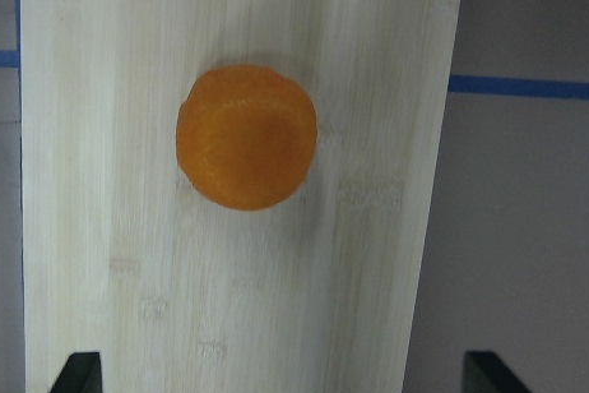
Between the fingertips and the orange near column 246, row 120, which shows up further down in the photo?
The fingertips

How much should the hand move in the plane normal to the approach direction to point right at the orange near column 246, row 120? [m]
0.006 m to the left, then 0.062 m up

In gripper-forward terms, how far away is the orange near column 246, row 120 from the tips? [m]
0.102 m

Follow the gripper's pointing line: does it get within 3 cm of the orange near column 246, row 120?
Nope

